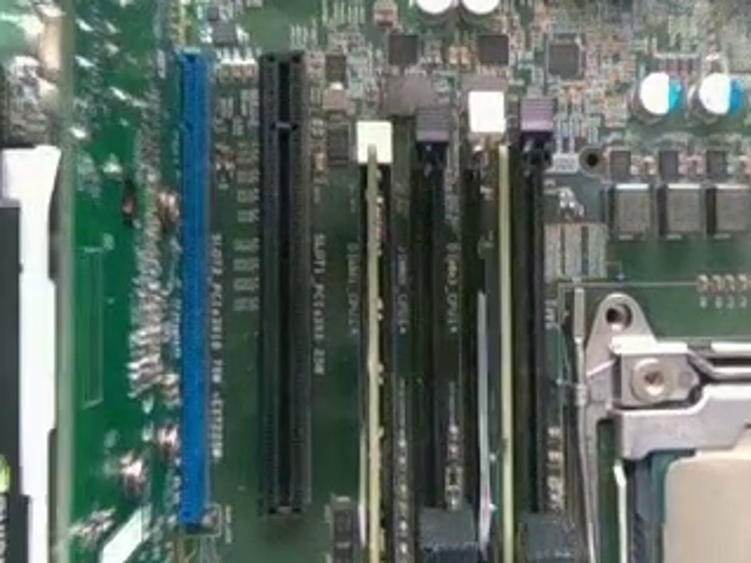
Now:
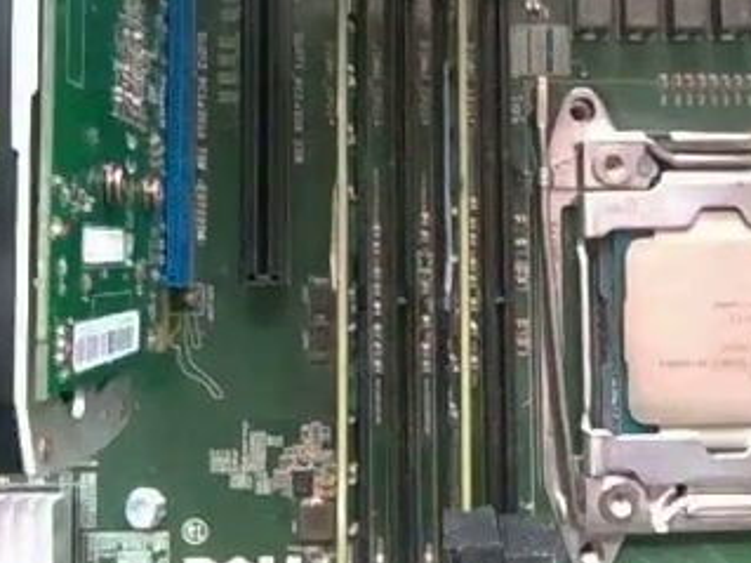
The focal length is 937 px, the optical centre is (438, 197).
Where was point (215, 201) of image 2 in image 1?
[232, 415]
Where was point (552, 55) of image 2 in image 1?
[587, 256]
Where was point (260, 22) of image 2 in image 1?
[279, 234]
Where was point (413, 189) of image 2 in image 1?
[441, 403]
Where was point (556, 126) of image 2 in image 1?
[592, 334]
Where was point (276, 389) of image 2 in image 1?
out of view
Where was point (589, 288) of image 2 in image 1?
[627, 509]
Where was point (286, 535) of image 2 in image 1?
out of view
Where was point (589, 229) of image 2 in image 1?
[627, 450]
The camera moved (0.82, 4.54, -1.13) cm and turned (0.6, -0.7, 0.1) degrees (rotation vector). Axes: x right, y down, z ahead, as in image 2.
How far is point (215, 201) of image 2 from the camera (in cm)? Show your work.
Match in image 1: (232, 415)
Lens distortion: small
With the camera's turn undone = (232, 415) rotated by (-0.6, 0.7, -0.1) degrees = (244, 425)
Shift in y = 425 - 201 = 224 px
Pixels from centre = 425 - 197 = 228 px
Depth = (focal length * move down - pixels from centre * move ahead) / shift = (937 * 4.54 - 228 * (-1.13)) / 224 = (4253.98 - (-257.64)) / 224 = 4511.62 / 224 = 20.1 cm
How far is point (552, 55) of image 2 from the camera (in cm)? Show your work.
Match in image 1: (587, 256)
Lens distortion: small
With the camera's turn undone = (587, 256) rotated by (-0.6, 0.7, -0.1) degrees = (599, 266)
Shift in y = 266 - 55 = 211 px
Pixels from centre = 266 - 197 = 69 px
Depth = (focal length * move down - pixels from centre * move ahead) / shift = (937 * 4.54 - 69 * (-1.13)) / 211 = (4253.98 - (-77.97)) / 211 = 4331.95 / 211 = 20.5 cm
